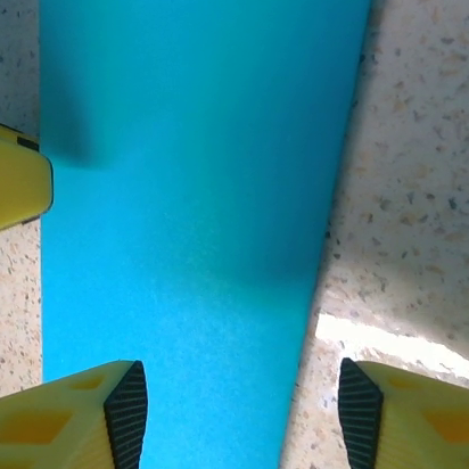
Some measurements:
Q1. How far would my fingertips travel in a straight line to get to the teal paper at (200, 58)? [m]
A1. 0.084 m

